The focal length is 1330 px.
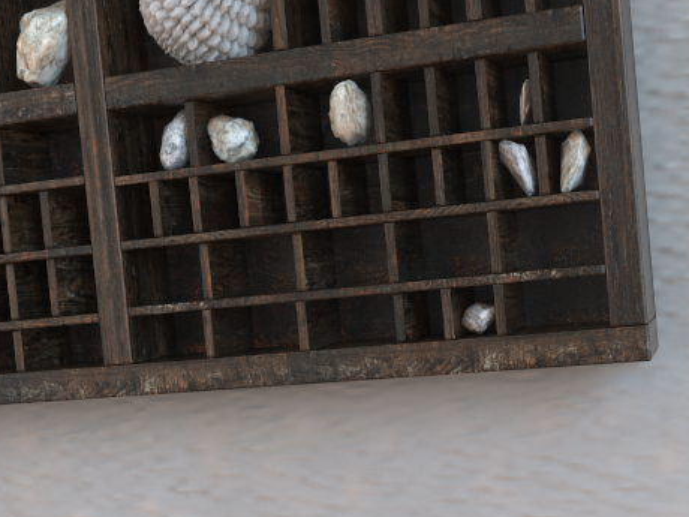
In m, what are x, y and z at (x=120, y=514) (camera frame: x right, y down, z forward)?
(-0.11, 0.13, 0.66)

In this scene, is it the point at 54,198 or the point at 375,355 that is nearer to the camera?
the point at 375,355

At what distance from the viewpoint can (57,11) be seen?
61 centimetres

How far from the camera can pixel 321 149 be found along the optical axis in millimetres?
617

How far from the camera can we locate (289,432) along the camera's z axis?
0.63m

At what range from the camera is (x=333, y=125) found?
57 centimetres

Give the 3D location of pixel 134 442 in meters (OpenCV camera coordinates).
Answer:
(-0.11, 0.09, 0.66)

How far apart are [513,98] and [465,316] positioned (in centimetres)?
10

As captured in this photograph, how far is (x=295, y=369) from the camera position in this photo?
575mm

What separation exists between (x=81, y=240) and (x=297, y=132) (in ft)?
0.42

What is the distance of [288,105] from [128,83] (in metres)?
0.08

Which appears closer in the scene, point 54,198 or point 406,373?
point 406,373

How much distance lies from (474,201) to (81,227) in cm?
19

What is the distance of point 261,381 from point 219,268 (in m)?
0.06

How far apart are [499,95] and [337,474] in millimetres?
192

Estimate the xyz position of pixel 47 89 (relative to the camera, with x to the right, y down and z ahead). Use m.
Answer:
(-0.14, -0.08, 0.60)

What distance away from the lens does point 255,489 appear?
639 mm

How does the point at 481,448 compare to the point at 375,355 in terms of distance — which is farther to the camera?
the point at 481,448

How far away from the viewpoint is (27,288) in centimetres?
63

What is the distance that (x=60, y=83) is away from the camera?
2.16ft

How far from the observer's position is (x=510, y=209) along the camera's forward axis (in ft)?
1.80
